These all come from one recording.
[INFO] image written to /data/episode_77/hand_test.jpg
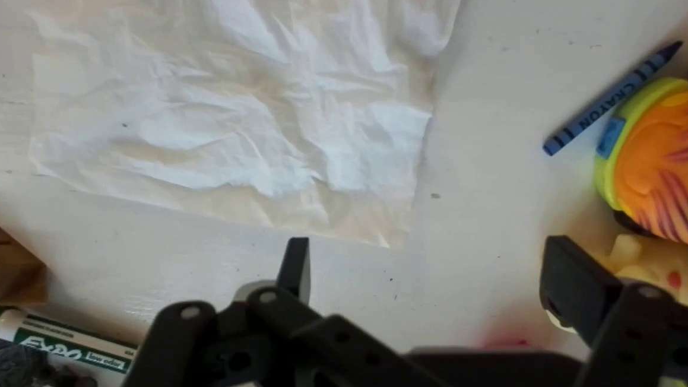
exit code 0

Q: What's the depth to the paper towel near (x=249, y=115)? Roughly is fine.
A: roughly 231 mm
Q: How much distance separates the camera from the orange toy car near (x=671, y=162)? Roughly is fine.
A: roughly 214 mm
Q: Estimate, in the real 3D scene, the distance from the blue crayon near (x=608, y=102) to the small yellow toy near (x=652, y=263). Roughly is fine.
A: roughly 97 mm
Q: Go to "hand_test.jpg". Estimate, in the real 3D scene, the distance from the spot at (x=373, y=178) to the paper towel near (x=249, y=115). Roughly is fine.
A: roughly 78 mm
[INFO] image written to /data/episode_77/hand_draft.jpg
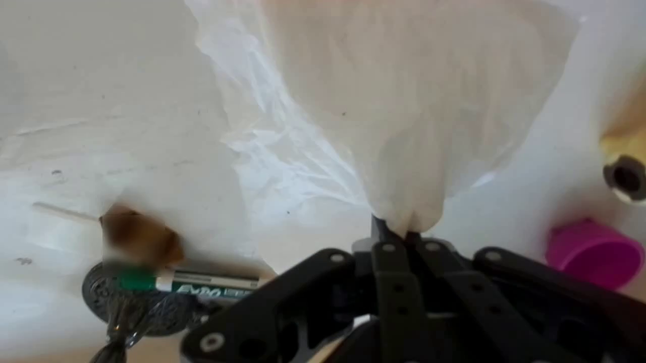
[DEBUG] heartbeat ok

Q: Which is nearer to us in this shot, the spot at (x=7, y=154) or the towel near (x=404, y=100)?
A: the towel near (x=404, y=100)
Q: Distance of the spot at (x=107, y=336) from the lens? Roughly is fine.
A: roughly 289 mm
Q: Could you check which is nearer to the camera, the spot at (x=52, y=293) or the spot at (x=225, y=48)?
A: the spot at (x=225, y=48)
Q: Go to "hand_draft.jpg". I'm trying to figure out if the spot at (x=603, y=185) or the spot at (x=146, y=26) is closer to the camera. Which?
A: the spot at (x=146, y=26)
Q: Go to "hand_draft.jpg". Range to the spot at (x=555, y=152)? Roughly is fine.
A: roughly 255 mm
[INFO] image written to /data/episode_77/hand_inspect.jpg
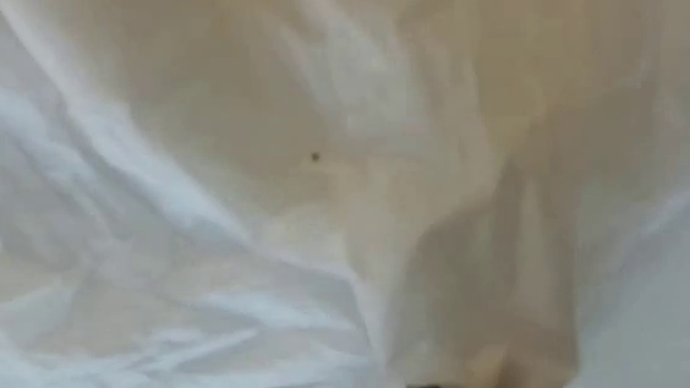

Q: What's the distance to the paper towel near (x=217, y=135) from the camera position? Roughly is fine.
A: roughly 157 mm
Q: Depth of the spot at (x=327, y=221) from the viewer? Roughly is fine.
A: roughly 167 mm
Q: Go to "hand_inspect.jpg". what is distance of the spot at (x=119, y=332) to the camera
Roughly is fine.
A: roughly 173 mm
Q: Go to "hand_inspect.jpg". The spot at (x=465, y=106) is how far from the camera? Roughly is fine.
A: roughly 160 mm
